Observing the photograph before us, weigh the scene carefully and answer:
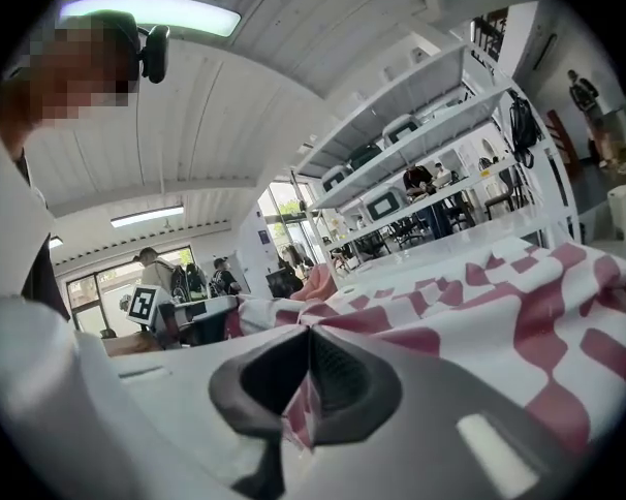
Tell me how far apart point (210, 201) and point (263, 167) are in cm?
146.8

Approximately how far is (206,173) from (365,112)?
2532 mm

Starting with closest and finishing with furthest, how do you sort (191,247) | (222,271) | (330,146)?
(330,146) < (222,271) < (191,247)

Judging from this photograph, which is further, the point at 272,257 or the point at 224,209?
the point at 272,257

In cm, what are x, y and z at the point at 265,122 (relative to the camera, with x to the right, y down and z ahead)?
(-65.8, -181.3, 179.4)

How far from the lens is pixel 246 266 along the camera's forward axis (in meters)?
4.23

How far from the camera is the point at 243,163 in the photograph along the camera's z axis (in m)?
2.42

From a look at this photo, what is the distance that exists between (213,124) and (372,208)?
2.15 m

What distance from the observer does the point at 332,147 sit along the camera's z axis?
52.92 inches

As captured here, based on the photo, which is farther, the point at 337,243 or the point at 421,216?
the point at 421,216

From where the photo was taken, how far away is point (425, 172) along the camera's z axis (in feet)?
6.70

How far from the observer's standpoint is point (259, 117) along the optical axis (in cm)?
167.0

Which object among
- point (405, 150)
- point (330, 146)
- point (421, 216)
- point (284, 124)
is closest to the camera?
point (405, 150)

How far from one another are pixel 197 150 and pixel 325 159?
182.7 centimetres

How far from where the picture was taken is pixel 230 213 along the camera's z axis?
395.3 cm

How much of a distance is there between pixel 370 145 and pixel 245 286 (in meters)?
4.00

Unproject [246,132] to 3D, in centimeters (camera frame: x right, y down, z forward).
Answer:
(-94.8, -168.7, 182.1)

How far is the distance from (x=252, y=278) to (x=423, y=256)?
4.06 meters

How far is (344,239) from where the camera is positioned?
53.33 inches

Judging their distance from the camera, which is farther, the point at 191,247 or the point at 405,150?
the point at 191,247

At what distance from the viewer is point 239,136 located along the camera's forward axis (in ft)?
6.02

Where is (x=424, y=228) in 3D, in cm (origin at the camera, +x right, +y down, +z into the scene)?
(367.3, -69.6, 453.5)

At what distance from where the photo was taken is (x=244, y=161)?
2.38 m
